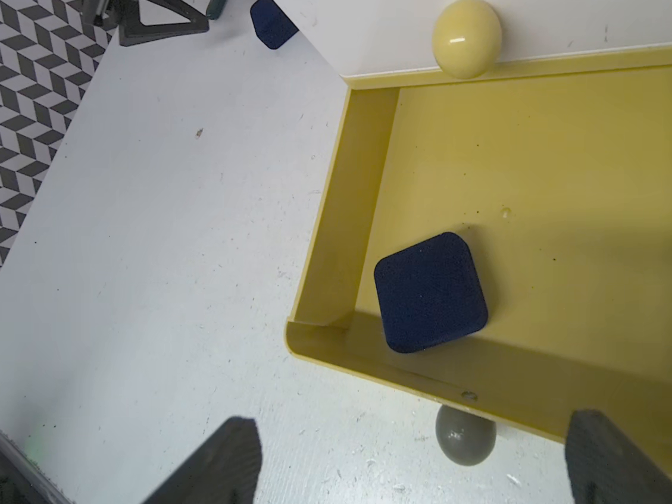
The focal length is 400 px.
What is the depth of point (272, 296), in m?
0.301
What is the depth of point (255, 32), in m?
0.399
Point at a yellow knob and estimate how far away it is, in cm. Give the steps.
Pixel: (466, 31)
Endpoints: (432, 38), (501, 38)
Apparent span = 501 - 432 = 69 px
Actual span ≈ 2.7 cm
Distance from the camera = focal length × actual span / apparent span = 400 × 2.7 / 69 = 15.7 cm
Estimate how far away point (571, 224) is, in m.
0.220
